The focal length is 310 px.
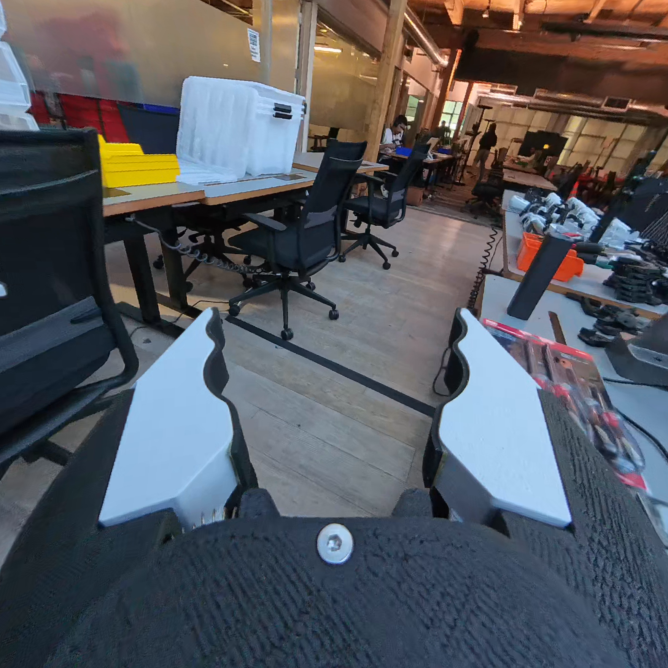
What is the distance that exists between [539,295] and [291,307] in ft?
5.099

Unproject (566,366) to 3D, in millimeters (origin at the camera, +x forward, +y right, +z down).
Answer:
(559, 430, 61)

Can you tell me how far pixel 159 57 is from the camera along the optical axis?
114.65 inches

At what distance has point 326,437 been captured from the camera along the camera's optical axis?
4.110 feet

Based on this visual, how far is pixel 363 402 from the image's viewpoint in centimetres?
143.6

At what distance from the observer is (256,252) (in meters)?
1.588

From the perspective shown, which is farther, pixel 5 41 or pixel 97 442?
pixel 5 41

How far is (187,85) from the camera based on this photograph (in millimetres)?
1672

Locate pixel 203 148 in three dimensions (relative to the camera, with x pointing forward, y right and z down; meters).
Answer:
(1.700, -0.719, -1.026)

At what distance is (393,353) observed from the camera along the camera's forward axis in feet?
5.816

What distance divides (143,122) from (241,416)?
6.187 feet

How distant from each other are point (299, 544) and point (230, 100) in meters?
2.003

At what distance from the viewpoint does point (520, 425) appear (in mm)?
74

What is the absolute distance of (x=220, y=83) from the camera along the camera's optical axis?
156.2cm

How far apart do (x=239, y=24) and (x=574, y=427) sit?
5.078 m

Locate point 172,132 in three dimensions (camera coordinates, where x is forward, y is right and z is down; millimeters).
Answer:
(1982, -1033, -1301)

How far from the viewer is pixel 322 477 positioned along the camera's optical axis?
111.2 centimetres

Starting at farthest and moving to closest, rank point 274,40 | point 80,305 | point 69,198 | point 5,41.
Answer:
1. point 274,40
2. point 5,41
3. point 80,305
4. point 69,198

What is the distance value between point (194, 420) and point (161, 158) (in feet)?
4.638

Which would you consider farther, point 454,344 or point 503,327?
point 503,327

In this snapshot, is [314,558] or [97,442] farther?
[97,442]

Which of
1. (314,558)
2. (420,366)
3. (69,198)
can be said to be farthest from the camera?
(420,366)

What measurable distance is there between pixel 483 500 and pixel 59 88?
376.3 cm
